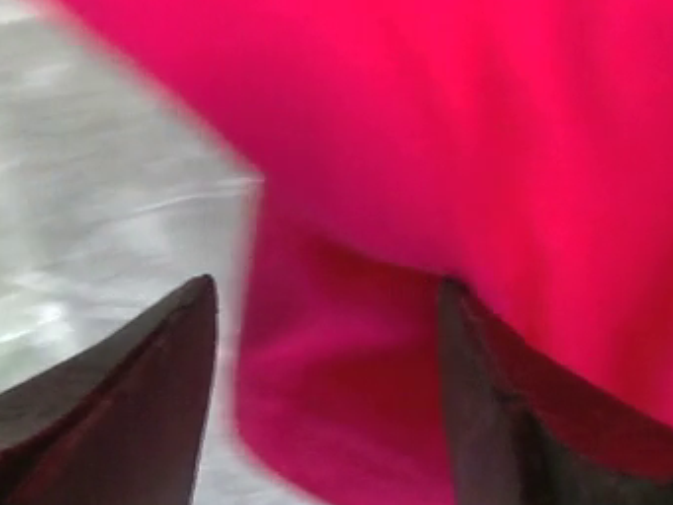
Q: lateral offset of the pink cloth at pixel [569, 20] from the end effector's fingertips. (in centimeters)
4 to the right
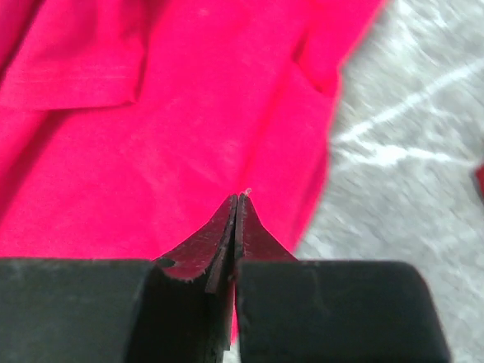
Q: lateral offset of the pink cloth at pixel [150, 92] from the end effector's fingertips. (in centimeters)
6 to the left
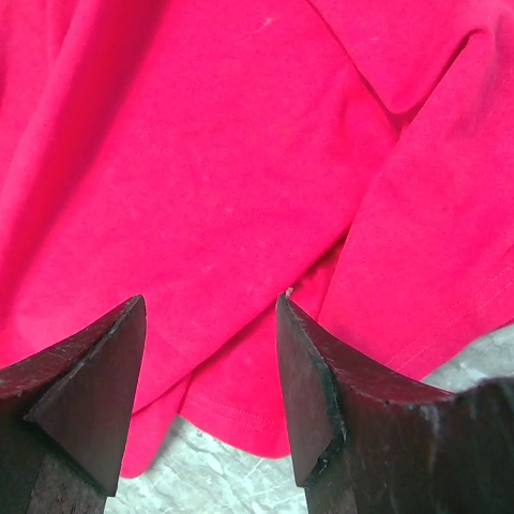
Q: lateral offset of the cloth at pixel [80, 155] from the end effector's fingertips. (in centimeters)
9 to the left
